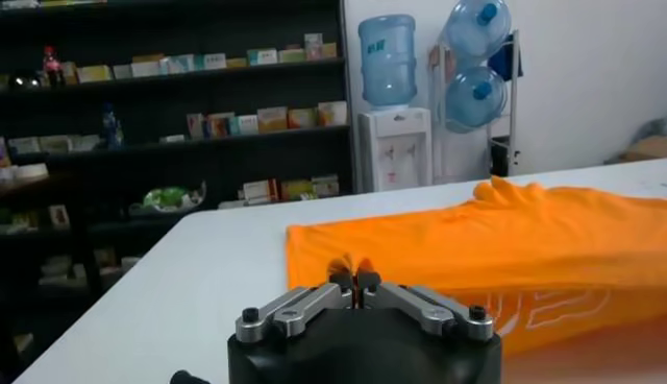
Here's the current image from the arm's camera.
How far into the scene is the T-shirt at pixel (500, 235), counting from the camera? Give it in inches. 18.2in or so.
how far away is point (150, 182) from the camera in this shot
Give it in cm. Approximately 192.3cm.
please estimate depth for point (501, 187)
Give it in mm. Somewhere near 602mm.
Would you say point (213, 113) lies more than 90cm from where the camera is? yep
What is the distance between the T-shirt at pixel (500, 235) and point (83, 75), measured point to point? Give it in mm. Around 1953mm.
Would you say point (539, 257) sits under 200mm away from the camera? nope
